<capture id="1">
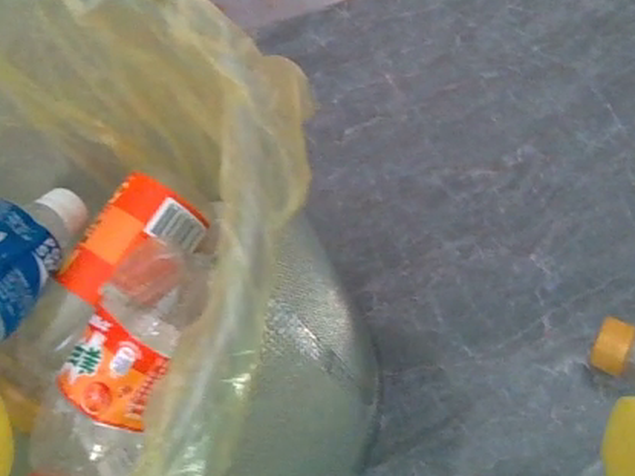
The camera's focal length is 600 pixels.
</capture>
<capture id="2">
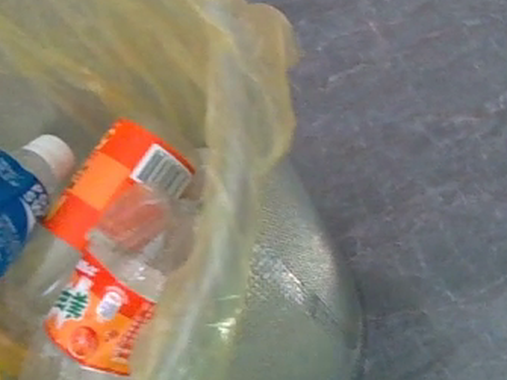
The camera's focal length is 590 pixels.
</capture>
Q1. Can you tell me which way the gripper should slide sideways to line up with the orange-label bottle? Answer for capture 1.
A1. Left.

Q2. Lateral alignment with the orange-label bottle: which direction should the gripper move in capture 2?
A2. Left.

